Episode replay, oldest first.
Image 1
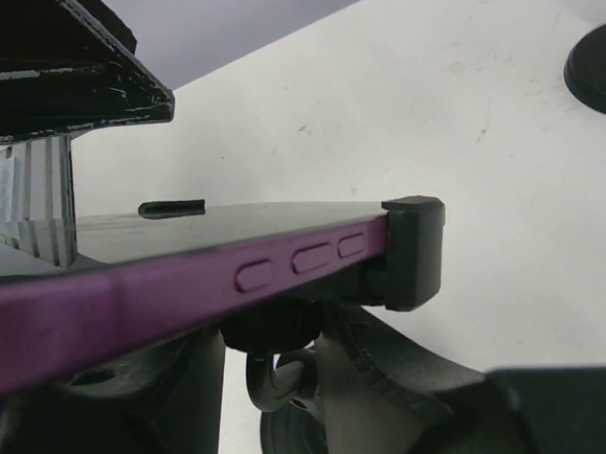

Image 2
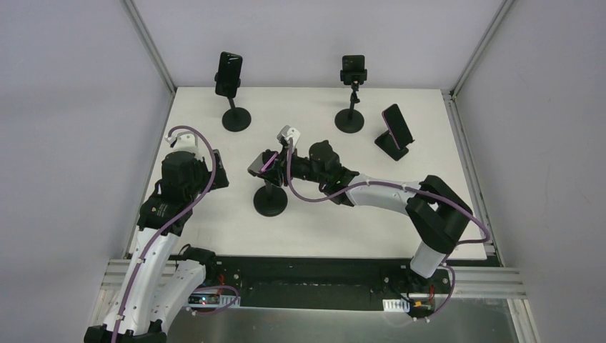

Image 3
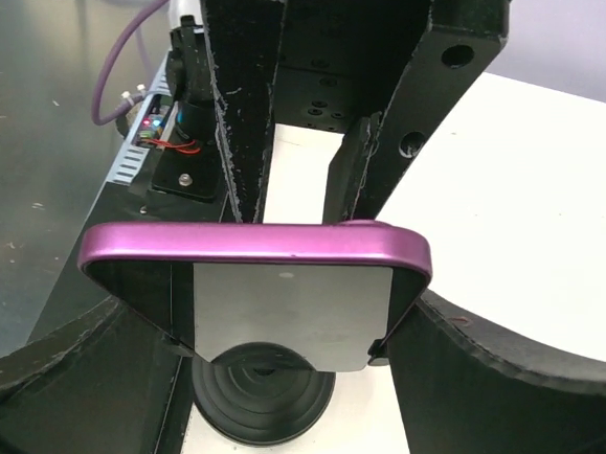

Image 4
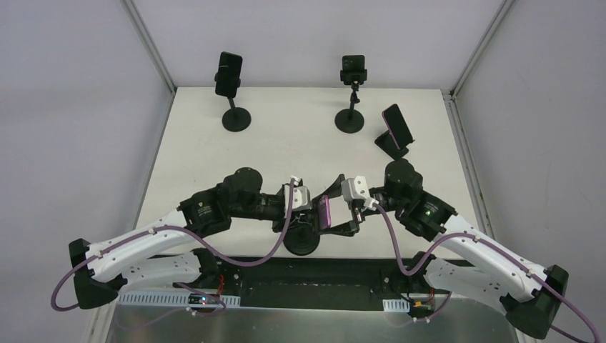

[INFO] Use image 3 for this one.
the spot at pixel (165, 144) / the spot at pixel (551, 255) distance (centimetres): 46
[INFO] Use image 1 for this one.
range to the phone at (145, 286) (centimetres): 6
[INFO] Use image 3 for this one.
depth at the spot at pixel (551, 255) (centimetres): 54
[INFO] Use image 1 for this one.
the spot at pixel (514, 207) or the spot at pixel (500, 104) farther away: spot at pixel (500, 104)
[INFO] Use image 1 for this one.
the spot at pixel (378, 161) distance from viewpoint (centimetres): 40
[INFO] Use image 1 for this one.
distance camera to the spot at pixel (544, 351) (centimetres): 29
